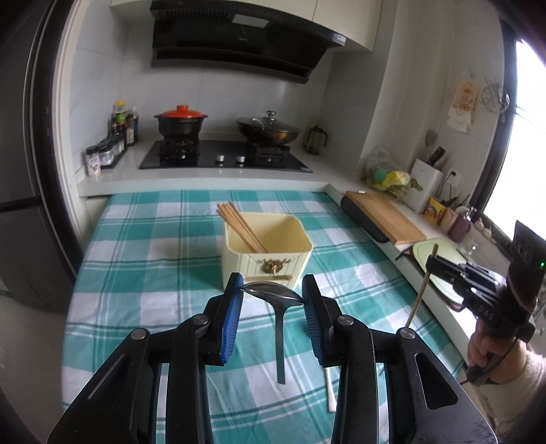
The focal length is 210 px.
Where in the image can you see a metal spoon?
(279,328)

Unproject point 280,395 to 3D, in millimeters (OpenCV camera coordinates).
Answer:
(15, 275, 262)

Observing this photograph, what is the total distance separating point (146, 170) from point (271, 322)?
67.7 centimetres

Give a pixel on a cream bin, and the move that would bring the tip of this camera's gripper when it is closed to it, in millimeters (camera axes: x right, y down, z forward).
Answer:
[266,259], offset (-8, 22, 232)

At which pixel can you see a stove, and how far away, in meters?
(222, 157), 0.816 meters

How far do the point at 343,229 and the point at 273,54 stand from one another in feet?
3.107

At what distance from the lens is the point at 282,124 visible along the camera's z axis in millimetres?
944

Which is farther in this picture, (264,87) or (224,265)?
(264,87)

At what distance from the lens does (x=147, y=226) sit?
1.713ft

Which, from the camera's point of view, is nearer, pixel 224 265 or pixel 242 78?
pixel 224 265

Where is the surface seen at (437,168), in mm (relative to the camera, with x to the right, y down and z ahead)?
(839, -290, 787)

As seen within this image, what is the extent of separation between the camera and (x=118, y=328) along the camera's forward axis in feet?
0.922

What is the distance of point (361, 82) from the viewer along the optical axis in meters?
0.867

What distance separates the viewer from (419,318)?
0.426 m

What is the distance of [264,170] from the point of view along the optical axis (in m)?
0.859

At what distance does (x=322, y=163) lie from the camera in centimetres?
115.6

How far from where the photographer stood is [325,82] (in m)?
1.134

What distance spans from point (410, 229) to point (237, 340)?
2.256ft

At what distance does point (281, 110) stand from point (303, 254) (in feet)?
3.661

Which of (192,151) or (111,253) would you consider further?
(192,151)
